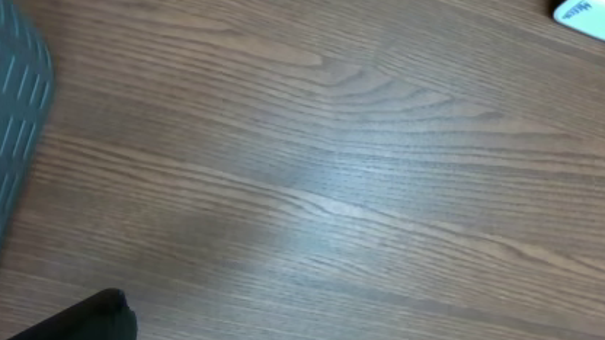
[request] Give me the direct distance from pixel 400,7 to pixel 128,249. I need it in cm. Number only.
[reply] 32.0
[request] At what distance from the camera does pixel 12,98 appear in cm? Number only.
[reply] 30.5
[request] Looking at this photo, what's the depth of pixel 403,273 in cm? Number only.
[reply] 42.6
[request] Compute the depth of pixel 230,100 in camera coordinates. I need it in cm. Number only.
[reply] 41.6
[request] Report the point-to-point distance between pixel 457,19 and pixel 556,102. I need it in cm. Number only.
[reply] 13.4
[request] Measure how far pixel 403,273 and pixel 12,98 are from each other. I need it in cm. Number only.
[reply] 32.3
